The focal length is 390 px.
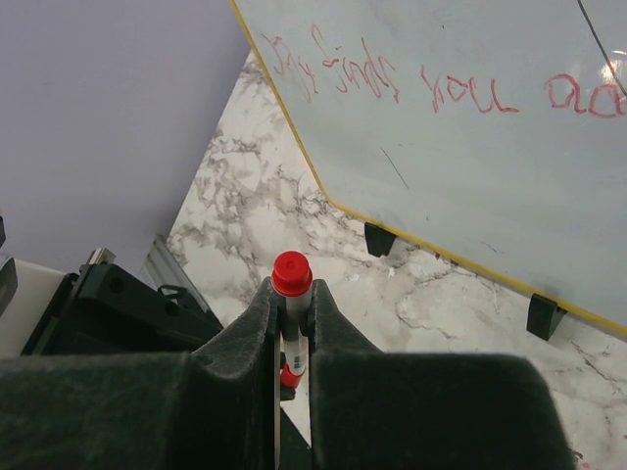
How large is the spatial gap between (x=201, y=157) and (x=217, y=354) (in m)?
0.704

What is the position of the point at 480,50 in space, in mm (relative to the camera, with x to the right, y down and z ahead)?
(65, -75, 151)

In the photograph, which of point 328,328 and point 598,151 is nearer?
point 328,328

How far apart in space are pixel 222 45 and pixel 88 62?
22.0cm

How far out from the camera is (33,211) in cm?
61.1

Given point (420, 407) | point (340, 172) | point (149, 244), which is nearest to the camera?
point (420, 407)

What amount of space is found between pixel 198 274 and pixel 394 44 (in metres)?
0.481

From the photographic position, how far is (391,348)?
0.314 m

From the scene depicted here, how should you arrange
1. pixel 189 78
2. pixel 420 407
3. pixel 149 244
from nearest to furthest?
pixel 420 407
pixel 189 78
pixel 149 244

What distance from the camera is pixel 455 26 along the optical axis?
153mm

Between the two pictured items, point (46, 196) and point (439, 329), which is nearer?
point (439, 329)

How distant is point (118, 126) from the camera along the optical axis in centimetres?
63.6

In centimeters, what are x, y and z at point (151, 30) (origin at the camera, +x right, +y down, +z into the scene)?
(-26.6, -33.4, 61.2)

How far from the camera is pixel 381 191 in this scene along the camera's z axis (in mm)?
287

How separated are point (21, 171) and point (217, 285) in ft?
1.184

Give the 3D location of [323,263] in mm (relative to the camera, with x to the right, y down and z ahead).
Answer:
(7, 27, 395)

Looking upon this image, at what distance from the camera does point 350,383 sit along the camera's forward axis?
0.036 metres

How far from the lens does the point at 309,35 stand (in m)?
0.229

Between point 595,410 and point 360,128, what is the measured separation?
21.4 cm

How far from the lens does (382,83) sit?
0.683 ft

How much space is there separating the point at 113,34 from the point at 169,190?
0.867 feet

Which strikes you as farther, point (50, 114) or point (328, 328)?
point (50, 114)

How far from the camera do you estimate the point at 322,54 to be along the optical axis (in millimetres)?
231
